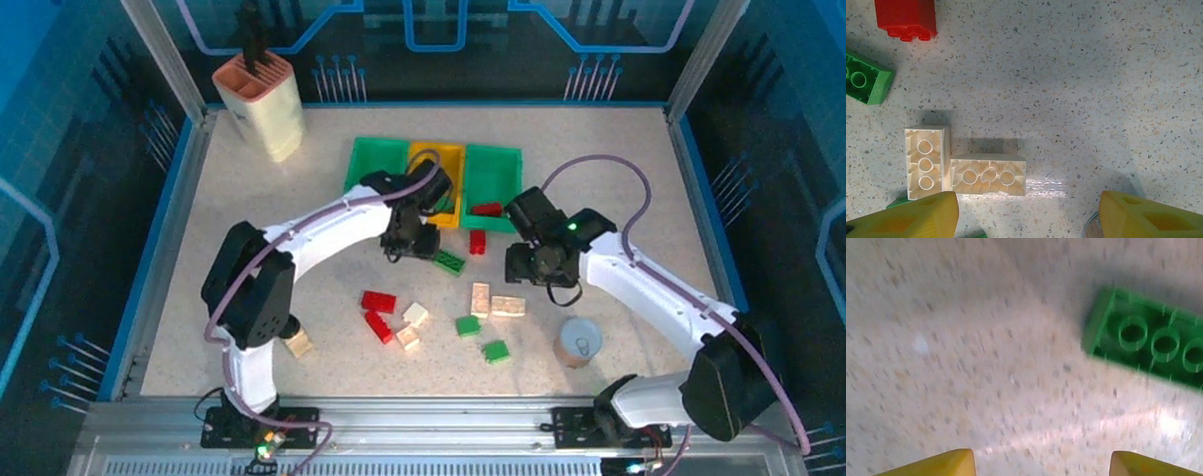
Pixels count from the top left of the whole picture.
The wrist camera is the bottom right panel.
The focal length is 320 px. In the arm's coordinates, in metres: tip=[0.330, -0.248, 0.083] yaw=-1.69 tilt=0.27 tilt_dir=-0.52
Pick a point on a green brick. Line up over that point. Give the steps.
Green brick: pixel (1162, 339)
Spot straight below the gripper: (1027, 387)
Error right in the picture ≈ 0.059 m
Error up in the picture ≈ 0.027 m
Picture right, in the arm's axes = (cos(yaw), sin(yaw)) = (cos(-1.69), sin(-1.69)) = (-0.119, -0.993)
Picture up, in the arm's axes = (-sin(yaw), cos(yaw)) = (0.993, -0.119)
Move = error right · picture right + error up · picture up = 0.059 · (-0.119, -0.993) + 0.027 · (0.993, -0.119) = (0.020, -0.062) m
New position = tip + move = (0.330, -0.248) + (0.020, -0.062) = (0.350, -0.310) m
Distance to move = √(0.020² + (-0.062)²) = 0.065 m
Lined up before the move (within 0.02 m)? 0.065 ≥ 0.02, so no
